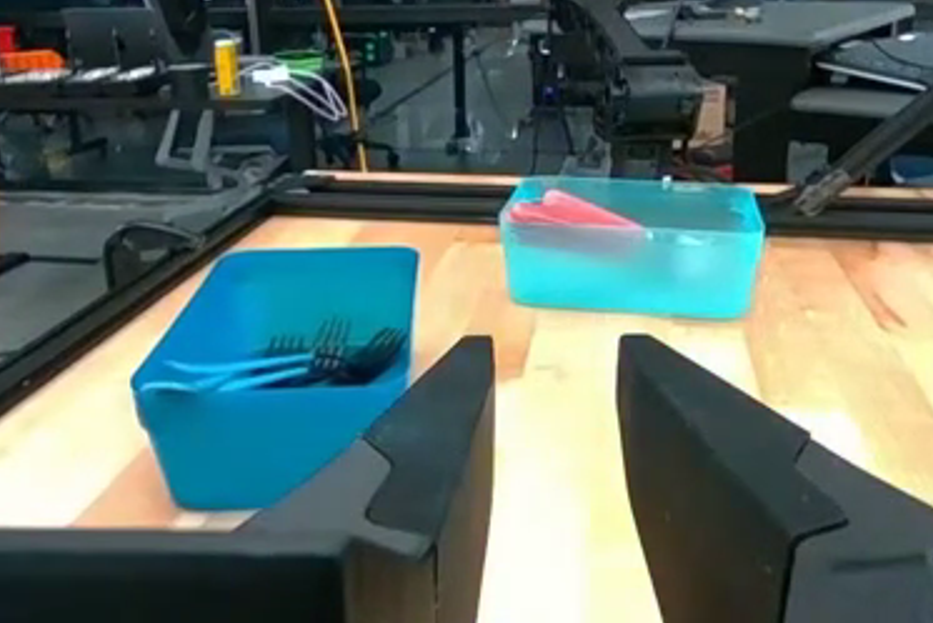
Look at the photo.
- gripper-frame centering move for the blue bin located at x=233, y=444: left by 12 centimetres; down by 16 centimetres
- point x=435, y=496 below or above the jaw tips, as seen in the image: below
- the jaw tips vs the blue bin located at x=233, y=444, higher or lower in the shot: higher
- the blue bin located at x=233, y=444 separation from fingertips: 29 centimetres
